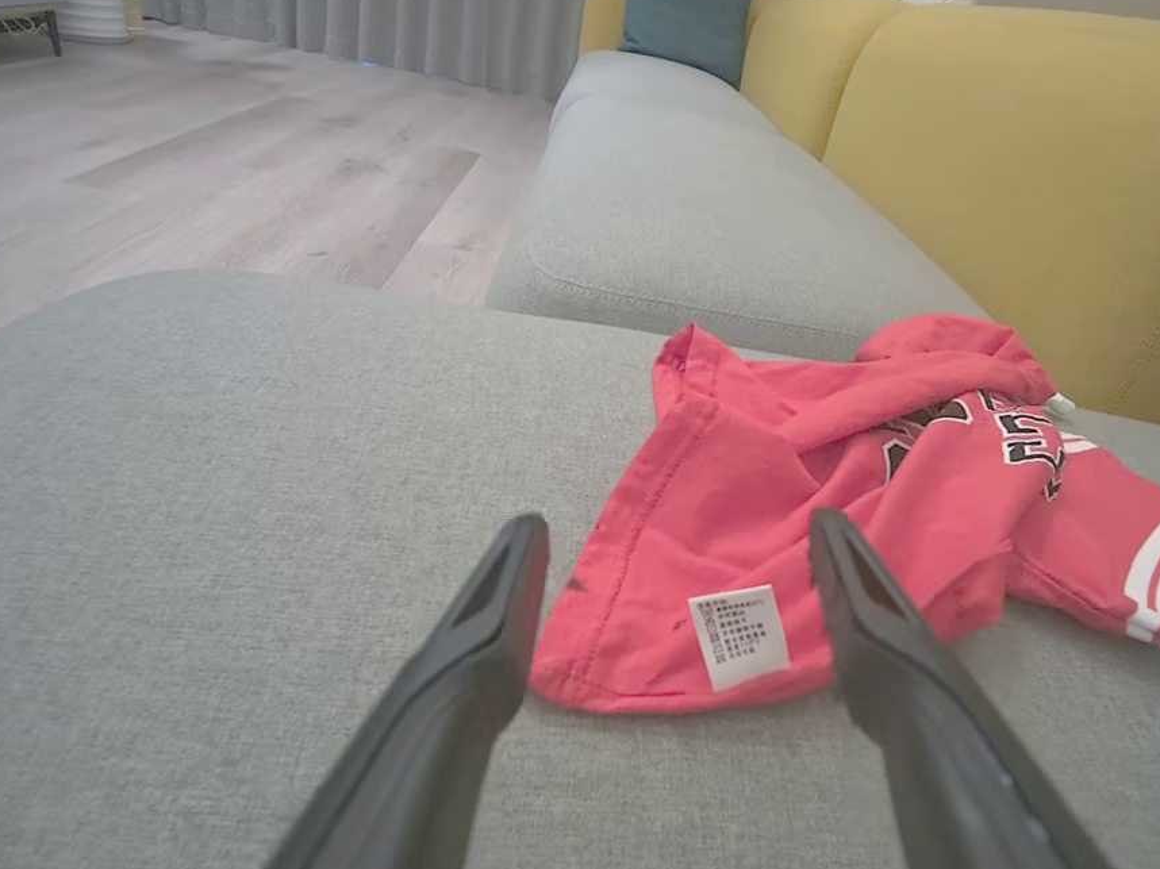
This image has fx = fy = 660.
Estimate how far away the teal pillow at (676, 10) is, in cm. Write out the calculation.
Real span ≈ 43.2 cm
Endpoints: (627, 2), (746, 23)
Span in the image = √((746 − 627)² + (23 − 2)²) = 121 px
Distance from the camera = focal length × real span / span in the image = 660 × 43.2 / 121 = 235.6 cm
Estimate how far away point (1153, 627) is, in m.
0.256
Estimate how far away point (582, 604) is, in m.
0.214
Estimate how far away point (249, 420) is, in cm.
27.5
